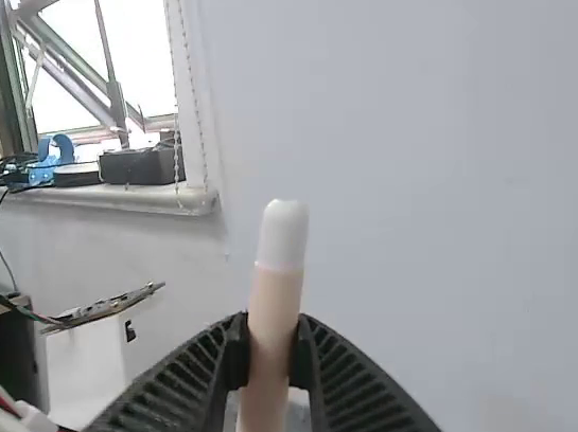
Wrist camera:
Q1. Please identify which of the spot at (275, 45) and the spot at (452, 149) is nearest the camera.
A1. The spot at (452, 149) is closer.

Q2. What is the depth value of the spot at (320, 340) in centimetres?
A2. The camera is 11.9 centimetres from the spot at (320, 340).

Q3. What is the true 3D distance from the spot at (275, 45) to the spot at (452, 149) in centimetres?
A3. It's about 22.7 centimetres.

